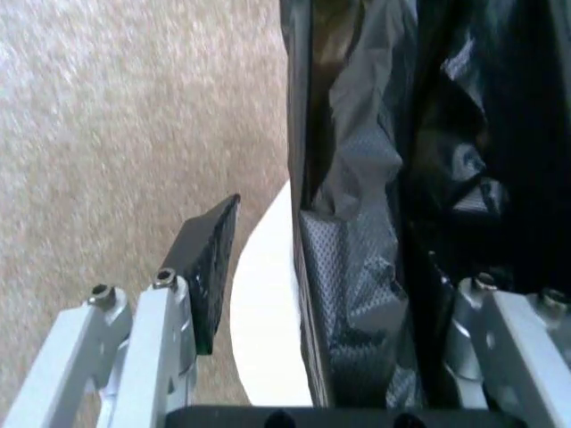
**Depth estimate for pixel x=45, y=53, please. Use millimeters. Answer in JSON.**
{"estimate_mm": 286}

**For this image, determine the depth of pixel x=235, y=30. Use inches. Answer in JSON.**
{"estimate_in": 14.9}

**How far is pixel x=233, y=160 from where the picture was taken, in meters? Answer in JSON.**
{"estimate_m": 0.344}

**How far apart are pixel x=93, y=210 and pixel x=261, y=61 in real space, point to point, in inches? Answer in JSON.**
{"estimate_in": 9.5}

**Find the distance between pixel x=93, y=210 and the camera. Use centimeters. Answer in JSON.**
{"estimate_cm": 27.9}

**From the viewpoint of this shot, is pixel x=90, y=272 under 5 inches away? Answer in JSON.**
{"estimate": false}

